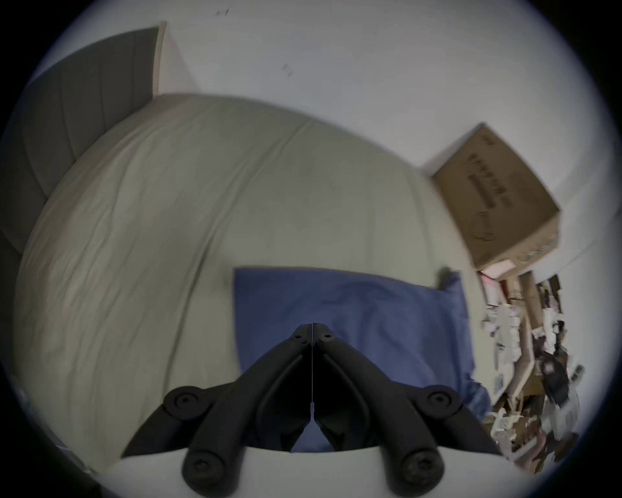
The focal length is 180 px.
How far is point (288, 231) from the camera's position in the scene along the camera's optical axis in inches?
11.58

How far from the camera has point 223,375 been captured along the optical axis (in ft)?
0.548

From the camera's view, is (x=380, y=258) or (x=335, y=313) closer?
(x=335, y=313)

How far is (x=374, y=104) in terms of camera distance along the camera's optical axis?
59.1cm

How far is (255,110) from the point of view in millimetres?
463

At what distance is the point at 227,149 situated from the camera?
0.334m

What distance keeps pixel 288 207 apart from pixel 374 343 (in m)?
0.269

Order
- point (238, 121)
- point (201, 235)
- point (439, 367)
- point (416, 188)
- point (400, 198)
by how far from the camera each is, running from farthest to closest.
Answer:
point (416, 188), point (400, 198), point (238, 121), point (439, 367), point (201, 235)

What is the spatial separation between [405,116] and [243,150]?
73.8 cm

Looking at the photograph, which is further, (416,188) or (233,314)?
(416,188)

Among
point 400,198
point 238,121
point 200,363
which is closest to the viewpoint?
point 200,363

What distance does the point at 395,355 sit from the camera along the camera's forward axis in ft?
0.836

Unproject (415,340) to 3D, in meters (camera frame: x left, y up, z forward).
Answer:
(-0.195, -0.170, 0.284)

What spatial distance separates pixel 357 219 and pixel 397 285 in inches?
6.09

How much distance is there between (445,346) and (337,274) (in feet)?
1.067

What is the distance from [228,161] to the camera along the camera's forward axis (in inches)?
12.59

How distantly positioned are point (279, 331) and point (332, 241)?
174 millimetres

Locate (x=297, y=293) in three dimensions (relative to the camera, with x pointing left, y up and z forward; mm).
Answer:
(19, -60, 248)

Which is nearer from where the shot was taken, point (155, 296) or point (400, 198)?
point (155, 296)

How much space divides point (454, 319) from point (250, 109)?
833 mm

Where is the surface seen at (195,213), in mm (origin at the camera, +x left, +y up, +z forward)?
(179, 57, 246)

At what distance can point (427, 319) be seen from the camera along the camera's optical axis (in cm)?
32.0

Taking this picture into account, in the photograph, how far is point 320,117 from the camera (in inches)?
23.68
